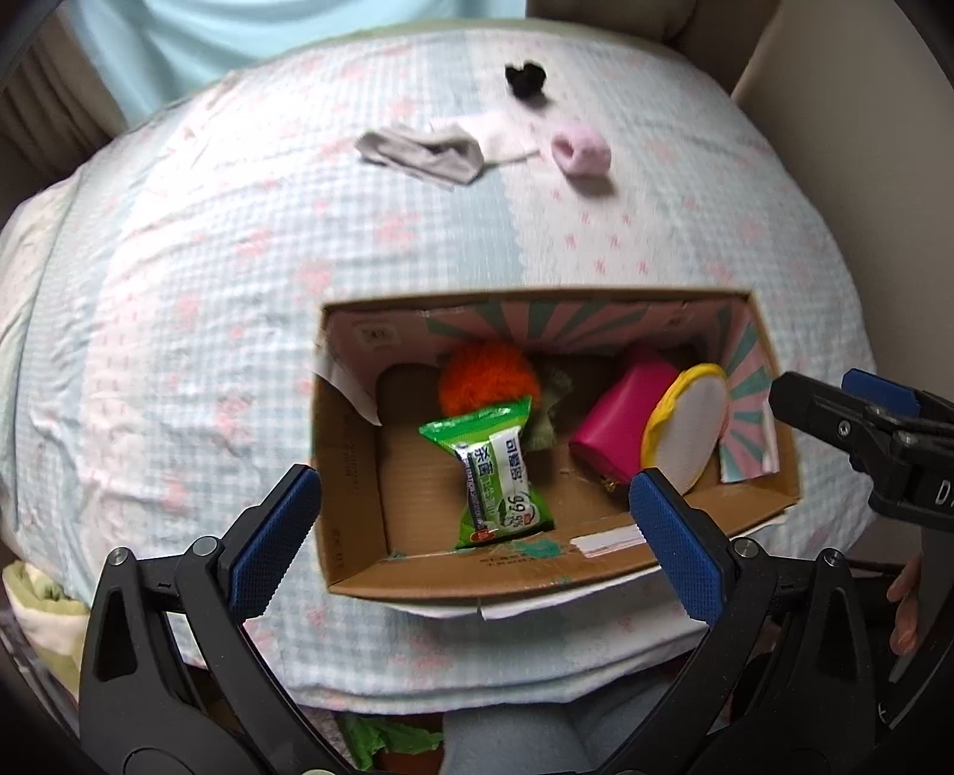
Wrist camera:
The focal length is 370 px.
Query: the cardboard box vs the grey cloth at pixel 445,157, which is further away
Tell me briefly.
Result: The grey cloth, by depth.
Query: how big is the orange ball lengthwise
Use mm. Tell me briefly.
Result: Maybe 66mm.
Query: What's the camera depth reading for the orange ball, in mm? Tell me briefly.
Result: Looks like 242mm.
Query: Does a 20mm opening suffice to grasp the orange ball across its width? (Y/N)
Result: N
